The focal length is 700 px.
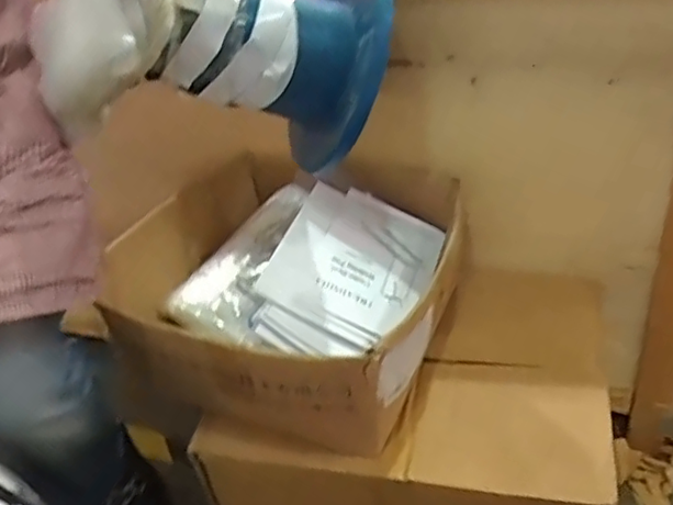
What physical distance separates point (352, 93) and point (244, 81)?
4.31 inches

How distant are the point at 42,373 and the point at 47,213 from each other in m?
0.159

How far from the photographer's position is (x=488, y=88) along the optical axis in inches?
35.33

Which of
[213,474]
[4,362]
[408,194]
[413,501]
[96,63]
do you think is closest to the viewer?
[96,63]

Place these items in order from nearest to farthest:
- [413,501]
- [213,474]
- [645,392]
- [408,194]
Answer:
[413,501] → [213,474] → [408,194] → [645,392]

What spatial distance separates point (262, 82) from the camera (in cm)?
66.6

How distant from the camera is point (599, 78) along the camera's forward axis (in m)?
0.804

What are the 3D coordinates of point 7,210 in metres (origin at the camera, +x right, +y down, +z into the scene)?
(-0.269, -0.034, 0.569)

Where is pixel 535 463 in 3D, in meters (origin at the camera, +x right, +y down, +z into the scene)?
(0.206, 0.220, 0.725)

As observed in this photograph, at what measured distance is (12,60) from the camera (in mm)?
611

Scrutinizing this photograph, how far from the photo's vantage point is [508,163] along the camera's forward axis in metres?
1.062

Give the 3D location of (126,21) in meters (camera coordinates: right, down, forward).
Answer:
(-0.163, -0.180, 0.543)

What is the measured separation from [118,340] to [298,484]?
0.255 meters

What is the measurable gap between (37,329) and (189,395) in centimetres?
22.4

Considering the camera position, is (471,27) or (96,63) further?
(471,27)

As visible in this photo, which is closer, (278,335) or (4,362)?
(4,362)

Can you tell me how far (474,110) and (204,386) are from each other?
0.516 m

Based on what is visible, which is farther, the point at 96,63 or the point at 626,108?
the point at 626,108

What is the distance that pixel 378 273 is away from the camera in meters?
0.818

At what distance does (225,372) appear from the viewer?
70.1 centimetres

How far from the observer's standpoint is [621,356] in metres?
1.027

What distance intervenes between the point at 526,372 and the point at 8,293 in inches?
22.33

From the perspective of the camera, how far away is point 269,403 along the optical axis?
0.722m
